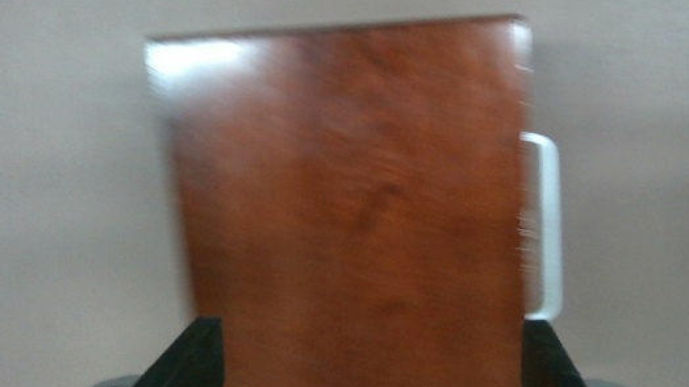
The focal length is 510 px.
In the photo, the box at (354, 229) is found to the left of the gripper.
The along-axis distance from the fingertips to the box at (354, 229) works out to 207 mm.
